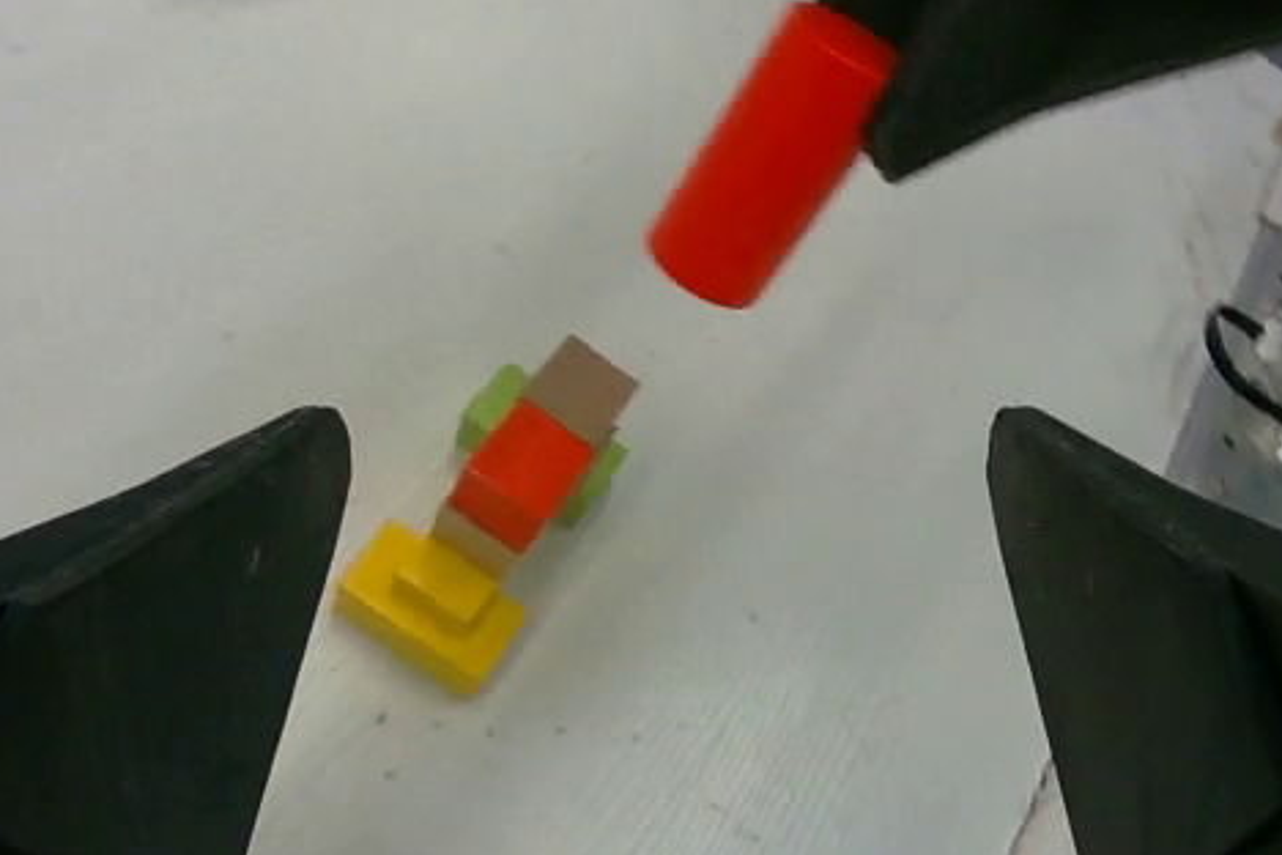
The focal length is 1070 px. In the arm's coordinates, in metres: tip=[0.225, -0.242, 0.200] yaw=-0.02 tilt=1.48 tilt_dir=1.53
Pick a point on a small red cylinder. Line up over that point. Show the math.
Small red cylinder: pixel (782, 149)
Where the gripper would land: (477, 797)
Offset right in the image ≈ 0.021 m
Offset up in the image ≈ 0.069 m
Image right, in the arm's axes = (cos(yaw), sin(yaw)) = (cos(-0.02), sin(-0.02)) = (1.000, -0.020)
Image up, in the arm's axes = (-sin(yaw), cos(yaw)) = (0.020, 1.000)
Move = offset right × image right + offset up × image up = 0.021 × (1.000, -0.020) + 0.069 × (0.020, 1.000) = (0.022, 0.069) m
Goal = tip + move = (0.225, -0.242) + (0.022, 0.069) = (0.247, -0.173) m
Distance to move = √(0.022² + 0.069²) = 0.072 m
Already lined up (within 0.02 m)? 0.072 ≥ 0.02, so no
